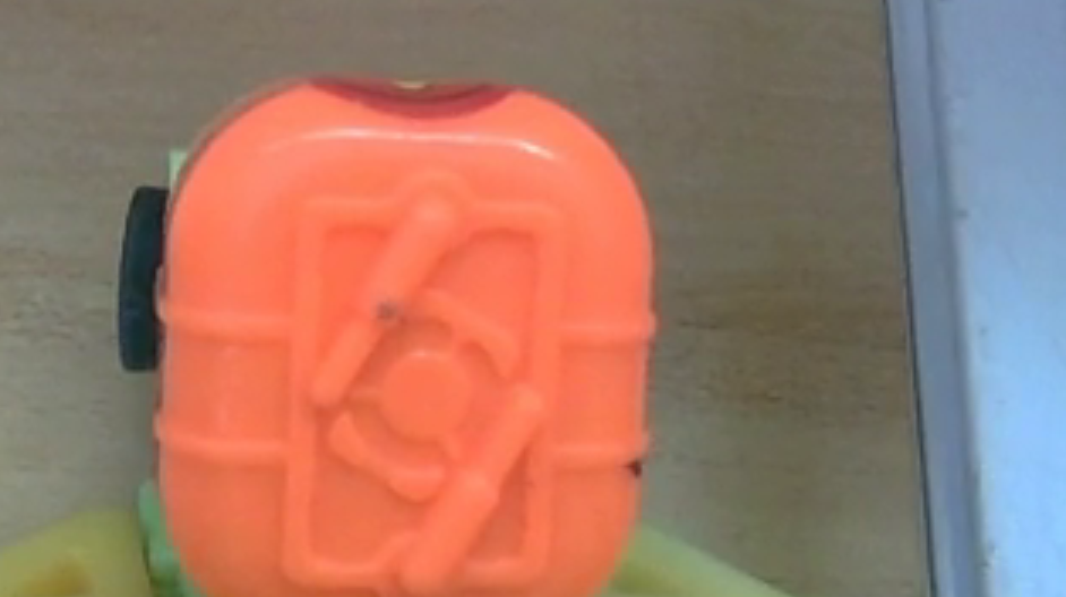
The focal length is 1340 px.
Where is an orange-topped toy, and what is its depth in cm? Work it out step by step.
Location: (405, 273)
Edges: (165, 364), (644, 375)
Apparent span = √((644 - 165)² + (375 - 364)²) = 479 px
True span ≈ 2.4 cm
Distance from the camera = focal length · true span / apparent span = 1340 · 2.4 / 479 = 6.7 cm
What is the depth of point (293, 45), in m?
0.117
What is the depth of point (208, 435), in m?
0.064
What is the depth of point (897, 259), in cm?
11.6
